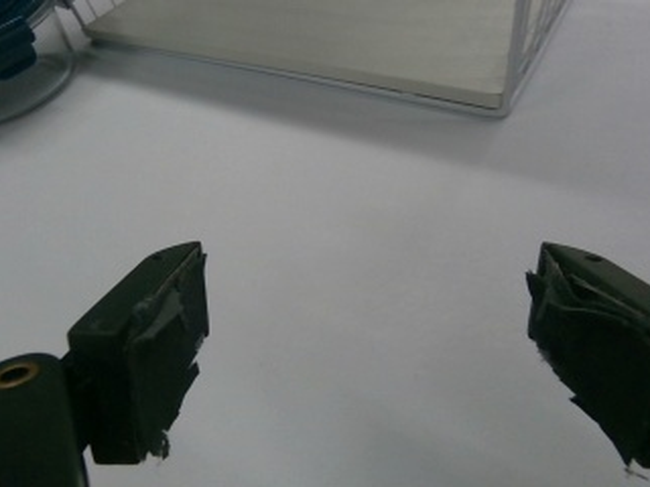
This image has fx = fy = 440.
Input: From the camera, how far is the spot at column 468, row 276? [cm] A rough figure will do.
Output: About 19 cm
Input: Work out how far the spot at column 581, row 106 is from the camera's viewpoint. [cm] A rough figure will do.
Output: About 25 cm
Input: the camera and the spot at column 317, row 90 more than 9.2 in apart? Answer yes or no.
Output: Yes
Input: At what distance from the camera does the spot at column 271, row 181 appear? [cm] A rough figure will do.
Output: About 26 cm
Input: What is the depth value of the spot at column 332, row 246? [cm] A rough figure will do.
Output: About 22 cm
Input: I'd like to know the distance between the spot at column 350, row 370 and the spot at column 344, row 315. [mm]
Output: About 25 mm
